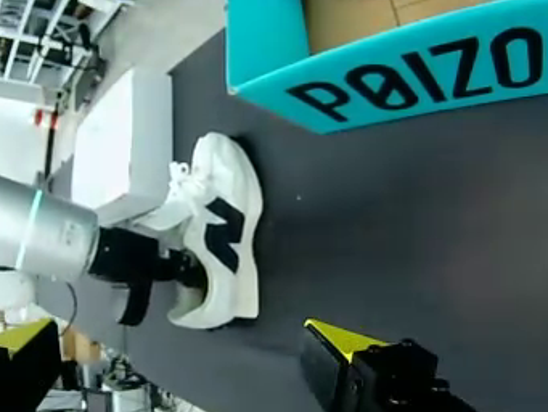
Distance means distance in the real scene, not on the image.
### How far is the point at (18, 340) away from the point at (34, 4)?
472.5 cm

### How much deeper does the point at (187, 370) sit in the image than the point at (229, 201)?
9.5 cm

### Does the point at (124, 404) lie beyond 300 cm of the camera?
no

